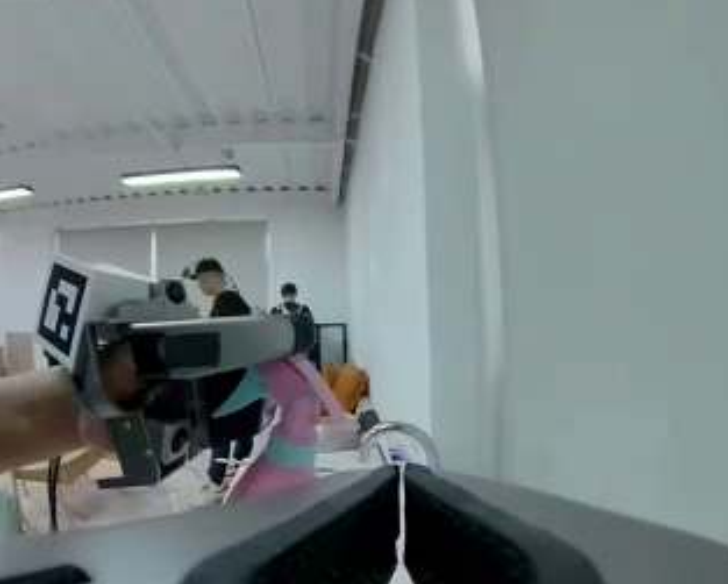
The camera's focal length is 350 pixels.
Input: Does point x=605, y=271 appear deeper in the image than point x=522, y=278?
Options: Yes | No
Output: No
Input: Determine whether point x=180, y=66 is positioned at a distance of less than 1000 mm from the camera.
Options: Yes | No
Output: No
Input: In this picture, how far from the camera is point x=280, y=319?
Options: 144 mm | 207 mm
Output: 207 mm
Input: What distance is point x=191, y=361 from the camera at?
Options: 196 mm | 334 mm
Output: 196 mm
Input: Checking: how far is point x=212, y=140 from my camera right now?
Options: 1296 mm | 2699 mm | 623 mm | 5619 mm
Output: 2699 mm
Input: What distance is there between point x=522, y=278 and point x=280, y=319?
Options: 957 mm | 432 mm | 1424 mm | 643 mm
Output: 643 mm
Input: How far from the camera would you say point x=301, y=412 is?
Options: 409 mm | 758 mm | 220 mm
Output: 220 mm
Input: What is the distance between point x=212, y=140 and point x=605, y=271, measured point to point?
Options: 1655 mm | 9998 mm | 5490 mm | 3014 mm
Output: 3014 mm
